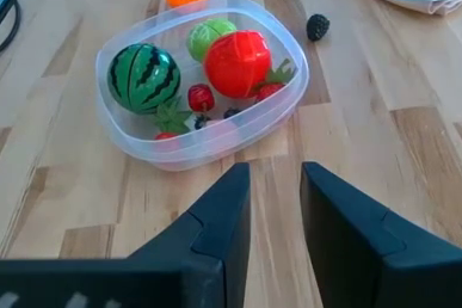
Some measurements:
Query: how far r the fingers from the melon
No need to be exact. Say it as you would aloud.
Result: Twenty-two centimetres.
